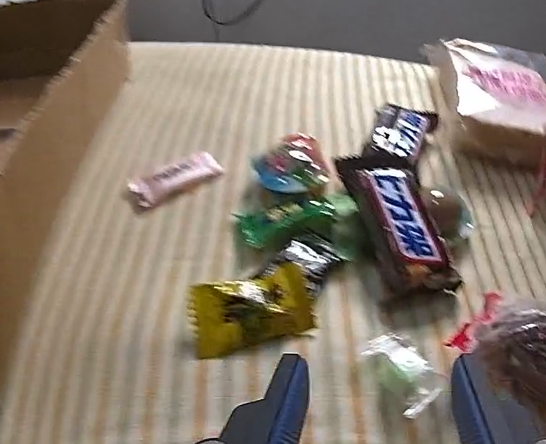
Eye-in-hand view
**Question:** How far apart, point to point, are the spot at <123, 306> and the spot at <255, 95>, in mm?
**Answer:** 170 mm.

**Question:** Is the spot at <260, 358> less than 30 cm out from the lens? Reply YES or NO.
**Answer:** YES.

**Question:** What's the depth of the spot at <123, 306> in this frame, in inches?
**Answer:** 7 in.

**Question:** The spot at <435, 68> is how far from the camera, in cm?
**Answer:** 34 cm.

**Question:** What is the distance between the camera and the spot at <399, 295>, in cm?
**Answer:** 18 cm.

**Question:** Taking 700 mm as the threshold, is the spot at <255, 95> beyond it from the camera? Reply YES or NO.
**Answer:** NO.

